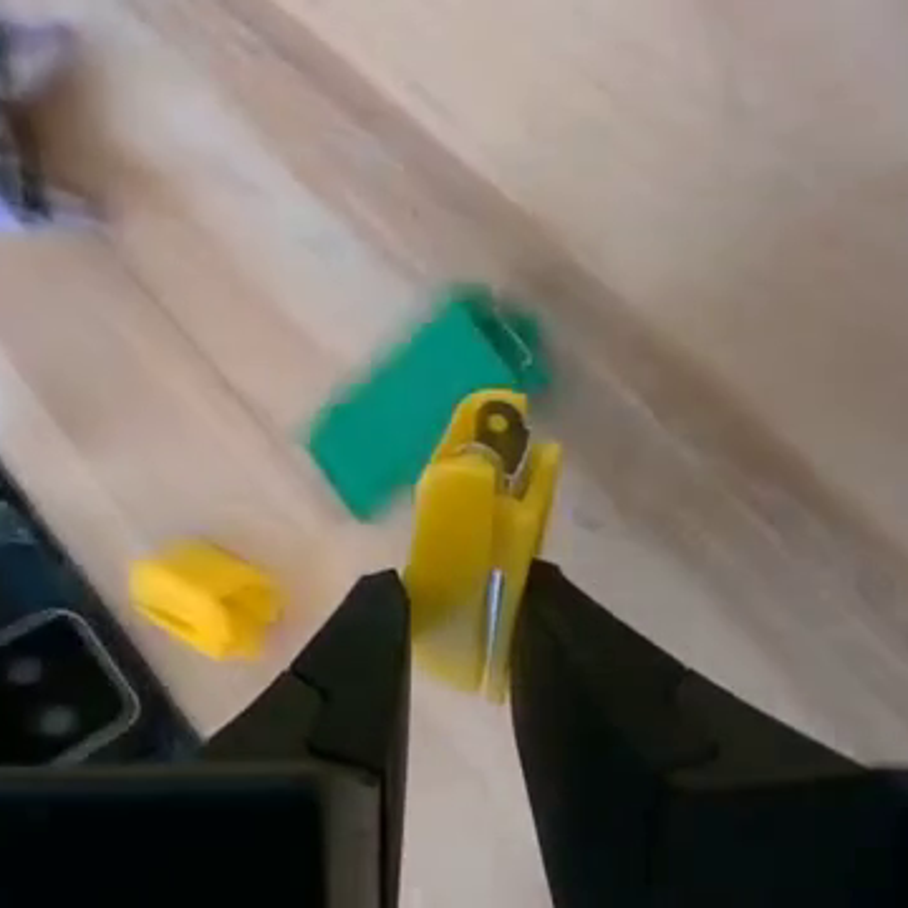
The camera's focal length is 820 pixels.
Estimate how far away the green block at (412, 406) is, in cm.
12.6
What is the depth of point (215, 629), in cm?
18.3
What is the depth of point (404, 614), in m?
0.09
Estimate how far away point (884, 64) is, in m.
0.09
